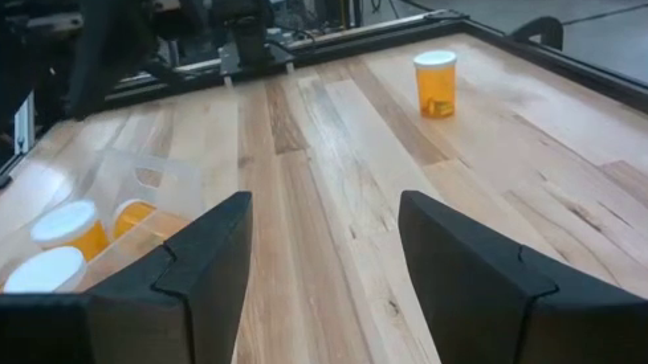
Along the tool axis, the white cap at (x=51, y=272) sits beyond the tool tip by 11 centimeters.
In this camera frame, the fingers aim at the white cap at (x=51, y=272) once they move down.
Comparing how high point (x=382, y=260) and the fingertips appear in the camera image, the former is lower.
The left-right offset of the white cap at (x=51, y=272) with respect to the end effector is 15 centimeters to the left.
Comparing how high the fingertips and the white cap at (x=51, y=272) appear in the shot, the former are higher.
